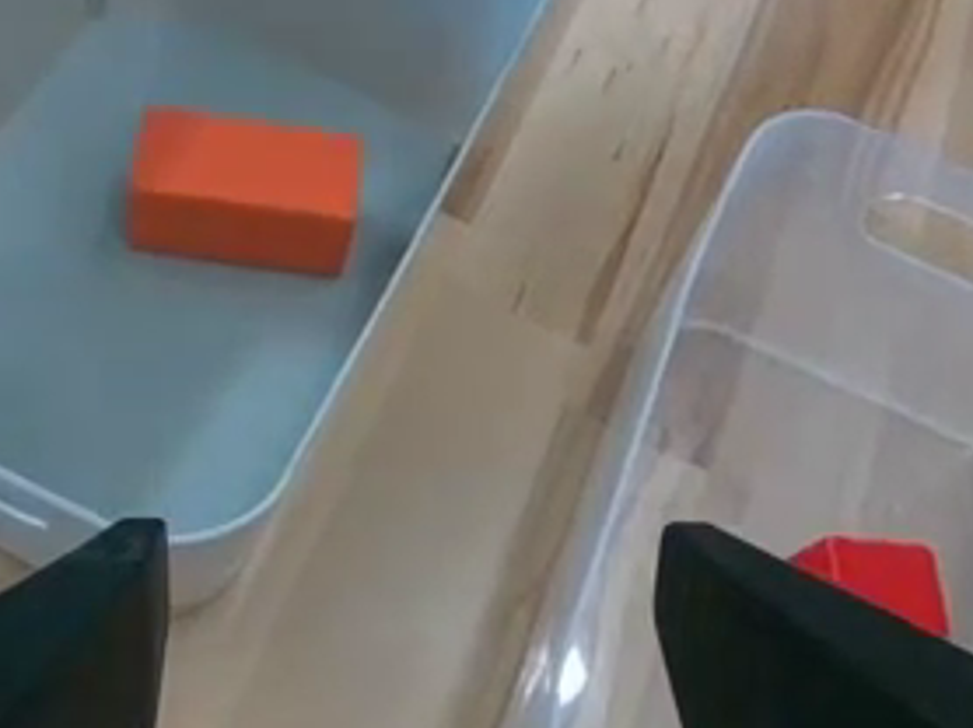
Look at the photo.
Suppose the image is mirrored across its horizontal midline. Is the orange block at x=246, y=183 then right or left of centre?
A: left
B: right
A
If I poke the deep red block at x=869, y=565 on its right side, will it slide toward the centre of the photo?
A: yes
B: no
A
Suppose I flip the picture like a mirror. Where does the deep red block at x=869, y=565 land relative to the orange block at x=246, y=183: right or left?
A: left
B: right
A
